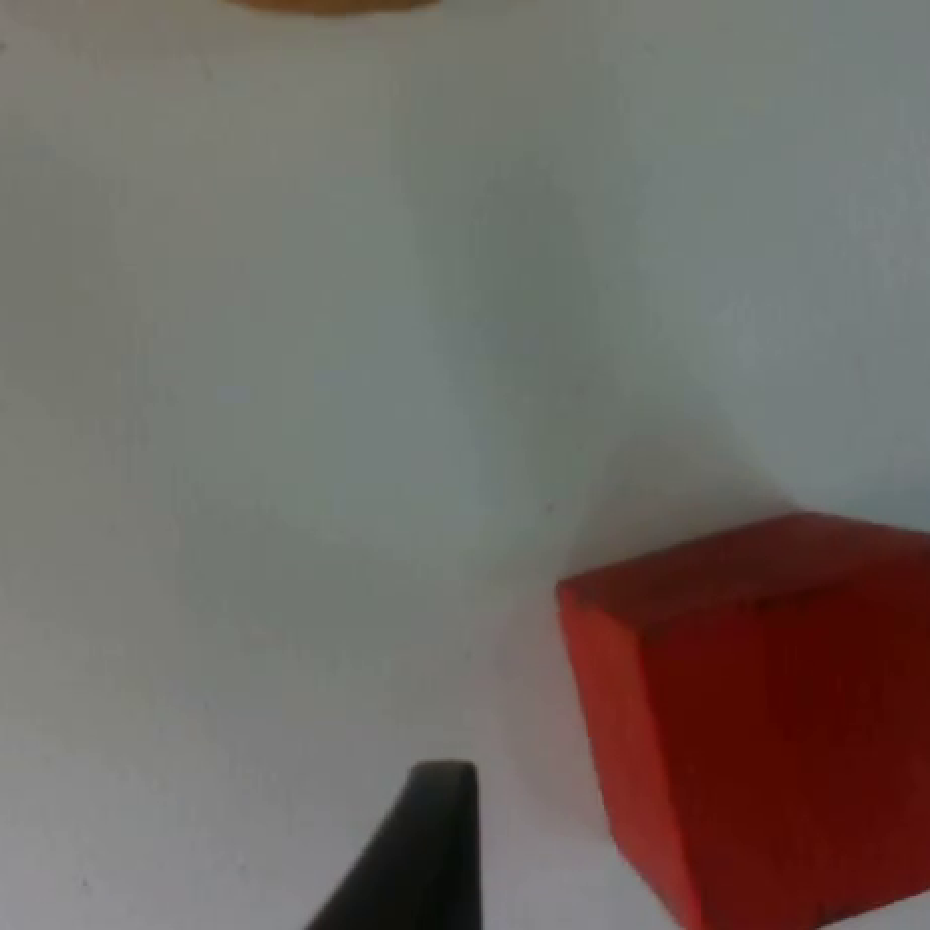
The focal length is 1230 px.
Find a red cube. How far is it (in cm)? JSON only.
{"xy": [782, 723], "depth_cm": 17.3}
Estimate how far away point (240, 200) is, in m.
0.202
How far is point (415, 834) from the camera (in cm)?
10.0
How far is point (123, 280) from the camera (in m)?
0.200
